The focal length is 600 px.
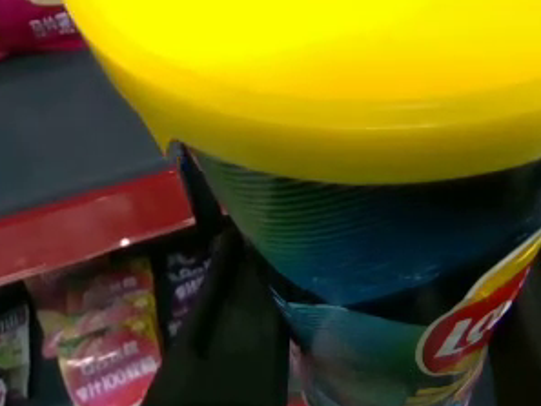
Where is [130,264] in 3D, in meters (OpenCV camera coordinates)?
(-0.185, 0.084, 0.824)

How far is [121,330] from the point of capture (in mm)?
732

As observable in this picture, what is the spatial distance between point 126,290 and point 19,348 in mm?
144

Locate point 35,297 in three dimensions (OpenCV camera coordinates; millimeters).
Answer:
(-306, 126, 821)

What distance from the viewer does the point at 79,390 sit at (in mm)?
701

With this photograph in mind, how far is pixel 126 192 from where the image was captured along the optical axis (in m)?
0.36

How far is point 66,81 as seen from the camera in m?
0.45

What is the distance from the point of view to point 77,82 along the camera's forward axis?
44.9 cm

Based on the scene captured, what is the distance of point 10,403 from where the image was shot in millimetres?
730

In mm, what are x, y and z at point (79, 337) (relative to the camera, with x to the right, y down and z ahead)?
(-225, 162, 738)

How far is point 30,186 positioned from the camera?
371 mm

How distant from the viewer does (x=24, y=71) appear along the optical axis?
470mm

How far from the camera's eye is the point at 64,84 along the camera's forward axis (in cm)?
45.0

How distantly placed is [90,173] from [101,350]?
0.41 metres
